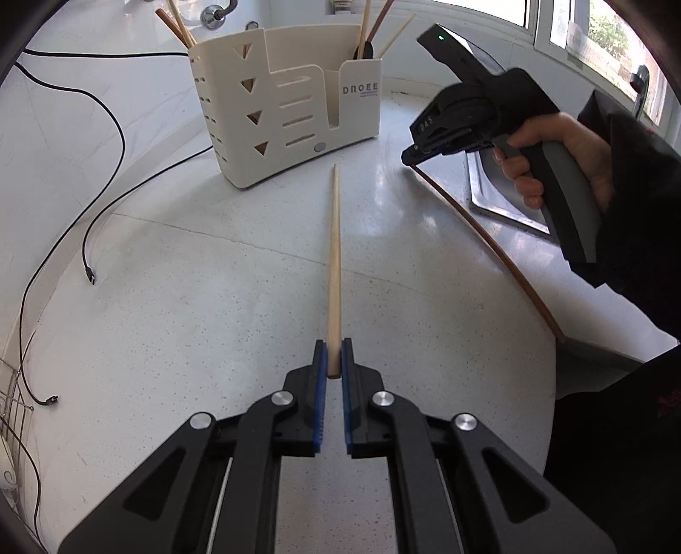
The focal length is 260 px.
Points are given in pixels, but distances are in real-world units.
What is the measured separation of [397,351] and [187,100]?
1.780ft

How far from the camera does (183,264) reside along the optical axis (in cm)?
21.0

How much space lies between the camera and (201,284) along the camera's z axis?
197 millimetres

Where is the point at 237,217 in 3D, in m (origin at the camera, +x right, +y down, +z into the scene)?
(-0.097, -0.067, 0.240)

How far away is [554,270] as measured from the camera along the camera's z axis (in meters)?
0.19

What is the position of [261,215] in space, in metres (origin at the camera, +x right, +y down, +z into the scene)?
(-0.071, -0.068, 0.239)

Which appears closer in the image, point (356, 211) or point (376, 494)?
point (376, 494)

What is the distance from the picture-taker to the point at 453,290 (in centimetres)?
18.4

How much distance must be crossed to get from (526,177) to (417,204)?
4.50 inches

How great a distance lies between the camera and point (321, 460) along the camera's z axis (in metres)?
0.12

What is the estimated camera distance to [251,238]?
223mm

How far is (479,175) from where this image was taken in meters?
0.28

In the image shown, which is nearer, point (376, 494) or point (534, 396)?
point (376, 494)

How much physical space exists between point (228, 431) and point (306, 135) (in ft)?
0.94

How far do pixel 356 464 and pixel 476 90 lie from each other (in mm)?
254

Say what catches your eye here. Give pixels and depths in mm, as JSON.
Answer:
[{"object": "light wooden chopstick", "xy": [335, 252], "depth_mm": 181}, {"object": "cream utensil holder", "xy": [290, 115], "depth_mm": 228}, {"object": "dark brown chopstick", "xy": [513, 269], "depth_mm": 189}]

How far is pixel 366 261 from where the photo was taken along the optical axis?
20.2cm

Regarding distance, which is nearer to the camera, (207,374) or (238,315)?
(207,374)
